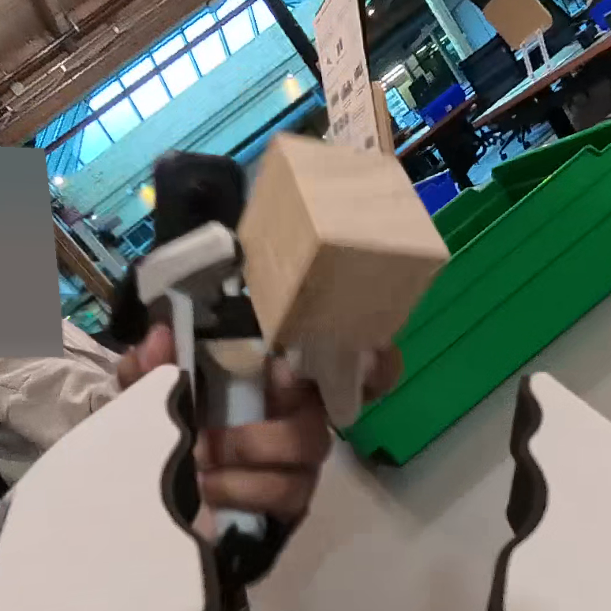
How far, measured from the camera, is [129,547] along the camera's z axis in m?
0.081

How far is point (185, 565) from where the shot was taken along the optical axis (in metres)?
0.077

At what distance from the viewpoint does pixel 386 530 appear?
0.388 m

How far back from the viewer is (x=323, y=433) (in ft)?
0.872

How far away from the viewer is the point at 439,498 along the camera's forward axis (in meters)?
0.378

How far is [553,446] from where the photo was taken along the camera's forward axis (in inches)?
3.87
